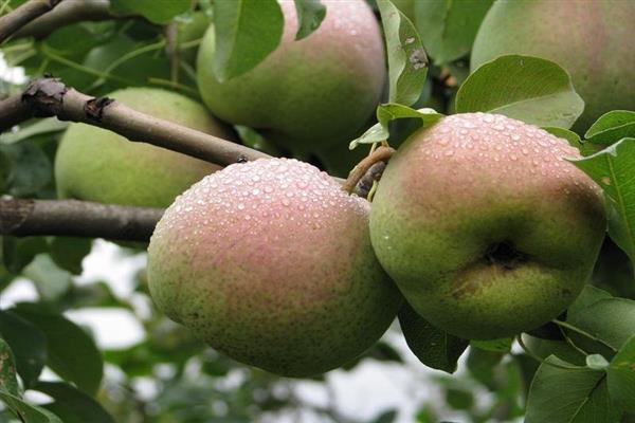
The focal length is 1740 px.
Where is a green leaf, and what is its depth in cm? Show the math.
Pixel: (522, 91)
Edges: (463, 85), (583, 102)
Span in pixels = sqrt((583 - 463)^2 + (102 - 85)^2) = 121 px
Real span ≈ 4.2 cm
Depth = focal length * real span / span in pixels = 1740 * 4.2 / 121 = 60.4 cm
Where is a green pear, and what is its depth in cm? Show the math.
Pixel: (273, 269)
Edges: (161, 220), (392, 319)
Span in pixels = sqrt((392 - 161)^2 + (319 - 220)^2) = 251 px
Real span ≈ 8.1 cm
Depth = focal length * real span / span in pixels = 1740 * 8.1 / 251 = 56.2 cm
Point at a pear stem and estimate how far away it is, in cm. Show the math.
Pixel: (367, 171)
Edges: (348, 192), (389, 147)
Span in pixels = sqrt((389 - 348)^2 + (192 - 147)^2) = 61 px
Real span ≈ 2.1 cm
Depth = focal length * real span / span in pixels = 1740 * 2.1 / 61 = 59.9 cm
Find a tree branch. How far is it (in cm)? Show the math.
Pixel: (123, 123)
Edges: (0, 102), (269, 157)
Span in pixels = sqrt((269 - 0)^2 + (157 - 102)^2) = 275 px
Real span ≈ 9.8 cm
Depth = focal length * real span / span in pixels = 1740 * 9.8 / 275 = 62.0 cm
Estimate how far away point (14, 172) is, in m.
0.799
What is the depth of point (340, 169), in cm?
82.5
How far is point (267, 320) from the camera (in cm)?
55.8
